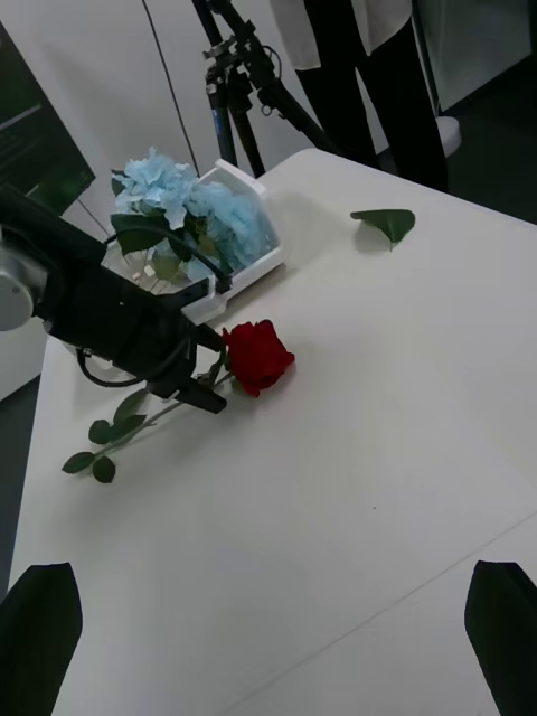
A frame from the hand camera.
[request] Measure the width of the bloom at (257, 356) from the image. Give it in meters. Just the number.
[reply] 0.067
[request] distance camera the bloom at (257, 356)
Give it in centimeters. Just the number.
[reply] 49.5
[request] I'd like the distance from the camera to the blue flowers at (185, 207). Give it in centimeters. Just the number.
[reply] 65.0
